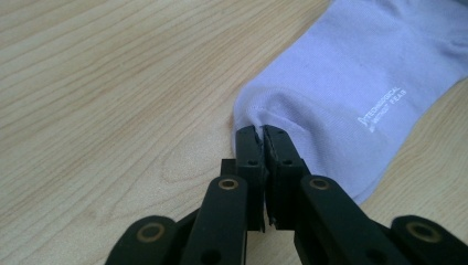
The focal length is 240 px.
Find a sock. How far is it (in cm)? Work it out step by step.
Position in the image: (347, 91)
Endpoints: (307, 31), (416, 119)
Size in the image = √((416 - 307)² + (119 - 31)²) = 140 px
True size ≈ 8.0 cm
Depth = focal length · true size / size in the image = 240 · 8.0 / 140 = 13.7 cm
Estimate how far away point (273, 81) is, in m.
0.123
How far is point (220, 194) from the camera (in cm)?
6.8
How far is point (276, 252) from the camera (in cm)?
11.0
